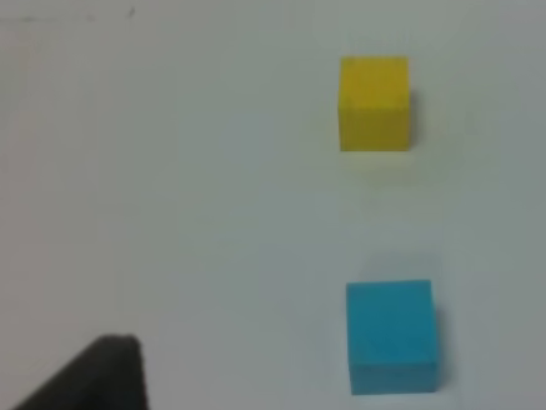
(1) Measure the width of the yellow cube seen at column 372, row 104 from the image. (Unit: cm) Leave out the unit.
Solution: 4.0
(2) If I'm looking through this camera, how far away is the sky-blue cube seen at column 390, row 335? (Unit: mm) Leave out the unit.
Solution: 341
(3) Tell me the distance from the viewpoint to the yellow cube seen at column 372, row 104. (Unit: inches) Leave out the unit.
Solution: 16.8
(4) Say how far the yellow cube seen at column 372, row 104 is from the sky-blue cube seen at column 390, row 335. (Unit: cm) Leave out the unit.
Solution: 14.0
